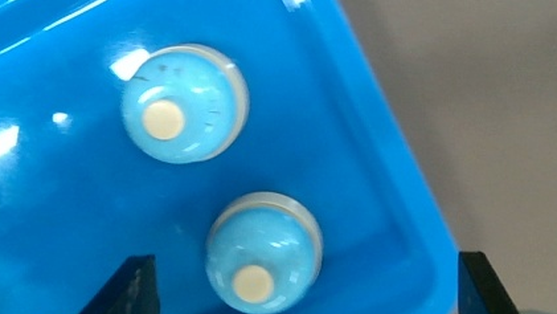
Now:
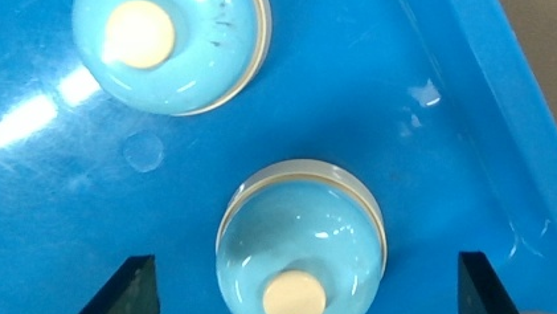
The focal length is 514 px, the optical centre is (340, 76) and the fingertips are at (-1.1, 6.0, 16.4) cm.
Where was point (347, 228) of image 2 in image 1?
[291, 240]
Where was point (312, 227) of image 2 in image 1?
[268, 238]
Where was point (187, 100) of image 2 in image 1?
[190, 155]
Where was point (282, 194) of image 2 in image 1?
[251, 215]
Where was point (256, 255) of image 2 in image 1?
[231, 255]
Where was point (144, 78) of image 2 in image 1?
[164, 145]
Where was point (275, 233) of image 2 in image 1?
[245, 241]
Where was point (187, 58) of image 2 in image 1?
[190, 133]
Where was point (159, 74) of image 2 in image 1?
[173, 142]
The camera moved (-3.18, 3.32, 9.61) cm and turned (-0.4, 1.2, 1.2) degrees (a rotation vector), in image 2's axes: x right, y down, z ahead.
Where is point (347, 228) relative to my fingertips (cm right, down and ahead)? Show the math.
Match in image 1: (291, 240)
Lens distortion: small
Corrected for the turn = (291, 240) rotated by (0.4, -1.2, -1.2) degrees = (284, 238)
Disparity in x = 284 - 347 = -63 px
Pixels from centre = 284 - 340 = -56 px
Depth = (focal length × move right - pixels from centre × move ahead) / disparity = (514 × (-3.18) - (-56) × 9.61) / (-63) = (-1634.52 - (-538.16)) / (-63) = -1096.36 / (-63) = 17.4 cm
Right of the camera = (x - centre x) × depth / focal length = (347 - 340) × 17.4 / 514 = 0.2 cm
Down from the camera = (y - centre y) × depth / focal length = (228 - 76) × 17.4 / 514 = 5.1 cm
Offset = (right, down, depth) - fingertips = (0.2, 5.1, 17.4) - (-1.1, 6.0, 16.4) = (1.3, -0.9, 1.0) cm
Would closing now pinch that exact spot? maybe
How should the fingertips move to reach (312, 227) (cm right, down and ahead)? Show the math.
Match in image 1: (268, 238)
Lens distortion: small
Corrected for the turn = (268, 238) rotated by (0.4, -1.2, -1.2) degrees = (261, 236)
Disparity in x = 261 - 312 = -51 px
Pixels from centre = 261 - 340 = -79 px
Depth = (focal length × move right - pixels from centre × move ahead) / disparity = (514 × (-3.18) - (-79) × 9.61) / (-51) = (-1634.52 - (-759.19)) / (-51) = -875.33 / (-51) = 17.2 cm
Right of the camera = (x - centre x) × depth / focal length = (312 - 340) × 17.2 / 514 = -0.9 cm
Down from the camera = (y - centre y) × depth / focal length = (227 - 76) × 17.2 / 514 = 5.1 cm
Offset = (right, down, depth) - fingertips = (-0.9, 5.1, 17.2) - (-1.1, 6.0, 16.4) = (0.2, -0.9, 0.8) cm
Would closing now pinch that exact spot? maybe
